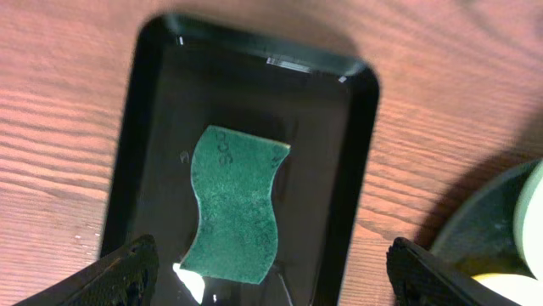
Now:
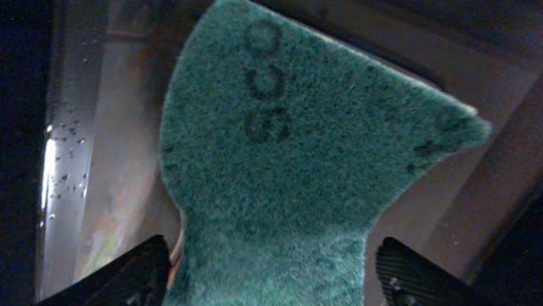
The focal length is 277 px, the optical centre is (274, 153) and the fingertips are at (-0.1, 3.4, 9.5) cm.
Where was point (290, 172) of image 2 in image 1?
[234, 173]
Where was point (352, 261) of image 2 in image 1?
[267, 209]
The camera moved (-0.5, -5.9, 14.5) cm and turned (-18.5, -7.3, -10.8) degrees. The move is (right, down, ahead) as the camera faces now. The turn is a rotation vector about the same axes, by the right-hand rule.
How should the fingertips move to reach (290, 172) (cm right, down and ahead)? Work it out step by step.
Same point in image 1: (234, 173)
Lens distortion: small
With the camera's turn undone = (234, 173) rotated by (18.5, 7.3, 10.8) degrees = (274, 78)
Shift in y = 78 - 172 = -94 px
Pixels from centre = 78 - 153 = -75 px
Depth = (focal length × move down - pixels from centre × move ahead) / shift = (277 × (-5.9) - (-75) × 14.5) / (-94) = (-1634.3 - (-1087.5)) / (-94) = -546.8 / (-94) = 5.8 cm
Right of the camera = (x - centre x) × depth / focal length = (290 - 274) × 5.8 / 277 = 0.3 cm
Down from the camera = (y - centre y) × depth / focal length = (172 - 153) × 5.8 / 277 = 0.4 cm
From the fingertips = (right, down, depth) - fingertips = (0.3, 0.4, 5.8) - (-0.1, 3.4, 9.5) = (0.4, -3.0, -3.7) cm
Would the fingertips close on that exact spot? no
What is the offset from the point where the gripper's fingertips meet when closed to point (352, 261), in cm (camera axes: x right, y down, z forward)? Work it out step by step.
Same point in image 1: (267, 209)
Lens distortion: small
With the camera's turn undone = (267, 209) rotated by (18.5, 7.3, 10.8) degrees = (300, 120)
Shift in y = 120 - 261 = -141 px
Pixels from centre = 120 - 153 = -33 px
Depth = (focal length × move down - pixels from centre × move ahead) / shift = (277 × (-5.9) - (-33) × 14.5) / (-141) = (-1634.3 - (-478.5)) / (-141) = -1155.8 / (-141) = 8.2 cm
Right of the camera = (x - centre x) × depth / focal length = (352 - 274) × 8.2 / 277 = 2.3 cm
Down from the camera = (y - centre y) × depth / focal length = (261 - 153) × 8.2 / 277 = 3.2 cm
From the fingertips = (right, down, depth) - fingertips = (2.3, 3.2, 8.2) - (-0.1, 3.4, 9.5) = (2.4, -0.2, -1.3) cm
Would the fingertips close on that exact spot? maybe
